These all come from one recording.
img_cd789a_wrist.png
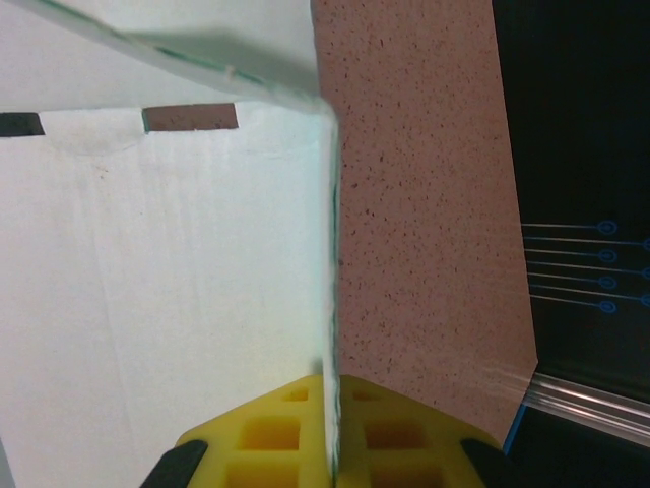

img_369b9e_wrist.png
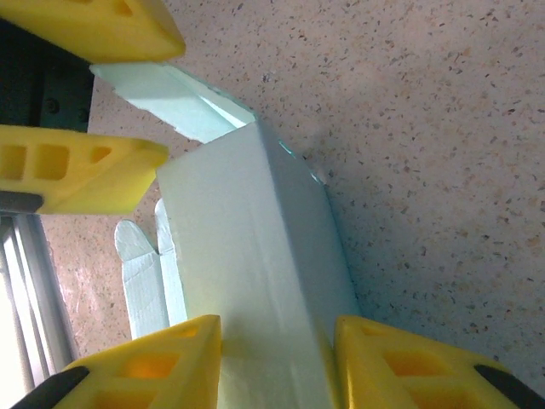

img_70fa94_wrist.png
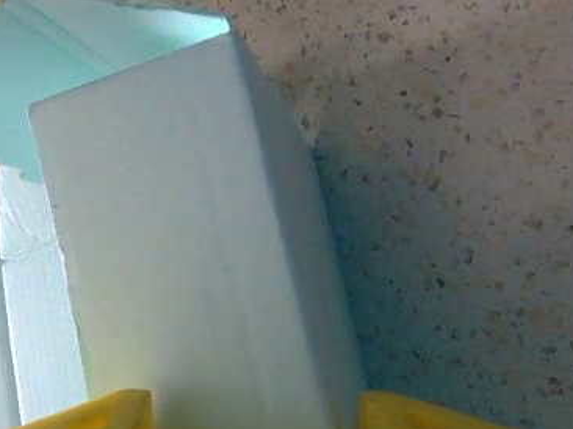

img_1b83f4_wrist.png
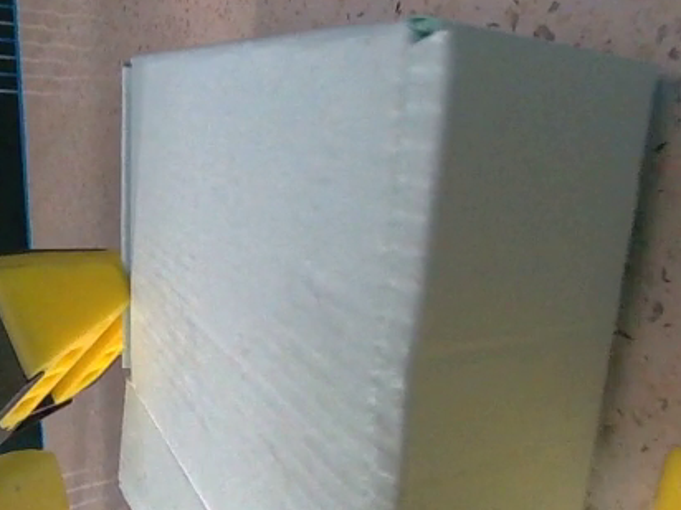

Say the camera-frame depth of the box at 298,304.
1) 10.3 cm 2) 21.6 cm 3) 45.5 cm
1) 10.3 cm
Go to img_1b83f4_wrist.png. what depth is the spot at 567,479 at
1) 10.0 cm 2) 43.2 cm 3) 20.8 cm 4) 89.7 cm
1) 10.0 cm
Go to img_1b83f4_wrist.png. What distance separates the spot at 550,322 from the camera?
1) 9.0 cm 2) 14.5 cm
1) 9.0 cm
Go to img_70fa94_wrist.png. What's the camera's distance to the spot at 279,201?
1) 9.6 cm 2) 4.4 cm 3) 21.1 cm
1) 9.6 cm
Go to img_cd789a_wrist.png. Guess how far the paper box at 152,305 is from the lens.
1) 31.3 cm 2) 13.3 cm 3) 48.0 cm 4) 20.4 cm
2) 13.3 cm
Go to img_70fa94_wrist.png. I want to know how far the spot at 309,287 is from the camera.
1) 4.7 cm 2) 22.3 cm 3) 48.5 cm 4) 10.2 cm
4) 10.2 cm
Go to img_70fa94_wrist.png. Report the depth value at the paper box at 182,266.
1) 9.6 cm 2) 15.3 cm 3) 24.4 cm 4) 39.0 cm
1) 9.6 cm
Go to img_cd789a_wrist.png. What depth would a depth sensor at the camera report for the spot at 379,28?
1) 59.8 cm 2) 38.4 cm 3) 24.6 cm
3) 24.6 cm
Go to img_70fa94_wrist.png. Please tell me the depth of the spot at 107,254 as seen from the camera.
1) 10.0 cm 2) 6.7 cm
1) 10.0 cm
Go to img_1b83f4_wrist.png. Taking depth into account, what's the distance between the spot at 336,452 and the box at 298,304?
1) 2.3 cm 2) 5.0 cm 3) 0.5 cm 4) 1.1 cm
1) 2.3 cm
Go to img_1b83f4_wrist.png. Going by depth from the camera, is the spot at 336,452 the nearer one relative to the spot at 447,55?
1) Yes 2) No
2) No
